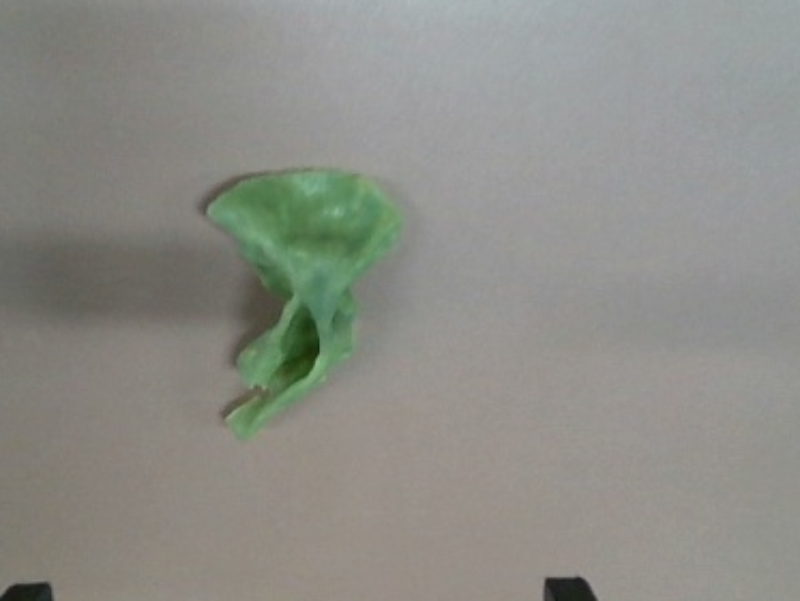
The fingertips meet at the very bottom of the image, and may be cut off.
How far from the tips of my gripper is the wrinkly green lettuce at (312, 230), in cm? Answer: 19.7 cm.
